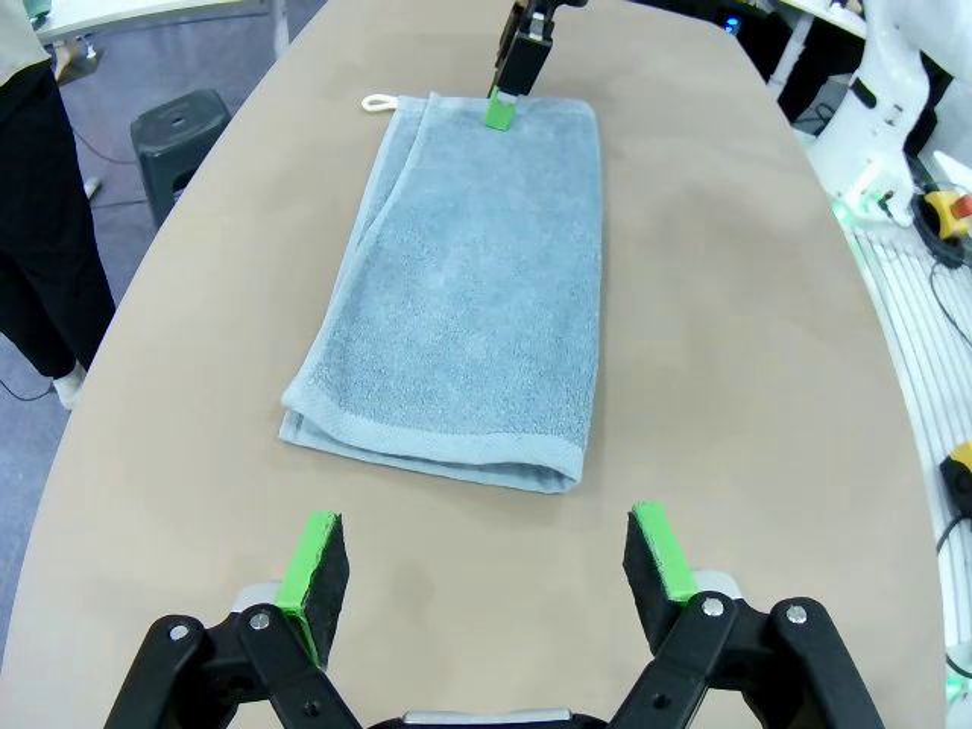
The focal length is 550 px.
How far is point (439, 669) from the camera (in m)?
0.237
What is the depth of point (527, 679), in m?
0.238
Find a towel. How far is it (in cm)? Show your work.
Position in the image: (457, 289)
Edges: (344, 261), (600, 303)
Span in pixels = sqrt((600 - 344)^2 + (303 - 261)^2) = 259 px
Physical span: about 17.4 cm
Distance from the camera = focal length * physical span / span in pixels = 550 * 17.4 / 259 = 36.9 cm
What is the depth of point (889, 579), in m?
0.273
